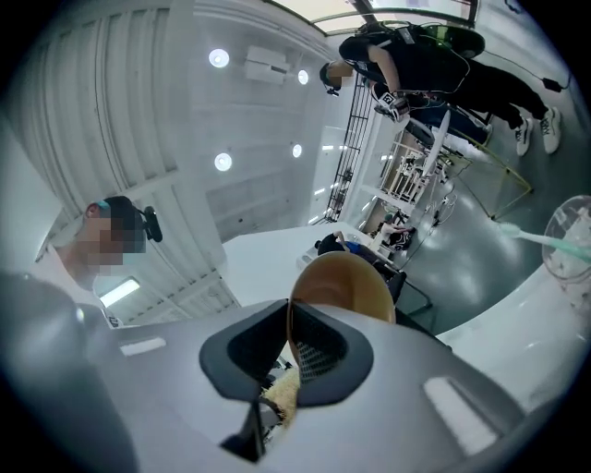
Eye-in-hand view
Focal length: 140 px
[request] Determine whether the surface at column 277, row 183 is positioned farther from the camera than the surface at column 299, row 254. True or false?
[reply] True.
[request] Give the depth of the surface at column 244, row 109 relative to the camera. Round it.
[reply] About 3.8 m.
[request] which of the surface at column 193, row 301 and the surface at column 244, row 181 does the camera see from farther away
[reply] The surface at column 244, row 181.
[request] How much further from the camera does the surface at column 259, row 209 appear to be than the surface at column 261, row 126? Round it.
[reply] About 2.3 m.
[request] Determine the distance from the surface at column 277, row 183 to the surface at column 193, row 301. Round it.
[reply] About 6.1 m.
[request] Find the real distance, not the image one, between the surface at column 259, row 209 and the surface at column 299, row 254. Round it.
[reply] About 4.2 m.
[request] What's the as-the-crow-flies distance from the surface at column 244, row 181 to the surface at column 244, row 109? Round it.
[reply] About 2.8 m.
